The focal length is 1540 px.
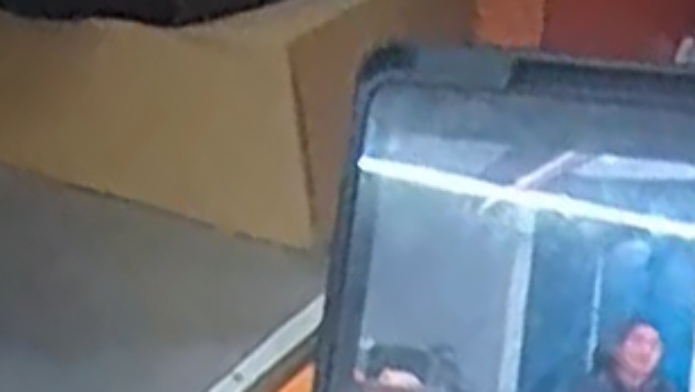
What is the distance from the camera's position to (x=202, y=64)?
28.93 inches

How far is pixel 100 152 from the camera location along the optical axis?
0.743m

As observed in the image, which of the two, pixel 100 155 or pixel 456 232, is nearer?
pixel 456 232

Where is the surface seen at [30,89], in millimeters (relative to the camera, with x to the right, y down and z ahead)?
(-156, -52, 750)

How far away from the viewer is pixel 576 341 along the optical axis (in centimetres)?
44.6

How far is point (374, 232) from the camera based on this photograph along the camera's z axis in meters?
0.464

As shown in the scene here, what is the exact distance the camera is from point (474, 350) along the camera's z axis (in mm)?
455

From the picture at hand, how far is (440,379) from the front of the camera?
1.500 ft

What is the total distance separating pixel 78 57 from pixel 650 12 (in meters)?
0.265

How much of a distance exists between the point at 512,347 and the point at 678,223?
0.191ft

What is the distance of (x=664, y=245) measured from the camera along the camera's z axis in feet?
1.448

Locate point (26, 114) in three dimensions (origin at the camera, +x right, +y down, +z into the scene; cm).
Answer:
(-16.0, -4.0, 75.7)

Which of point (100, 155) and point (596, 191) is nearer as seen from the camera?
point (596, 191)

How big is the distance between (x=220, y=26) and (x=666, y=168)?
1.088 ft

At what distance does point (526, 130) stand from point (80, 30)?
1.059 ft

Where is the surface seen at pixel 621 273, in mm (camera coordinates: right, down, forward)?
(76, 21, 444)

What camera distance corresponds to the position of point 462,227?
0.457 meters

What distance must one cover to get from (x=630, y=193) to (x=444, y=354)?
70mm

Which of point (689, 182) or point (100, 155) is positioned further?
point (100, 155)

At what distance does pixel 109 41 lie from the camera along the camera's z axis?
2.332 ft
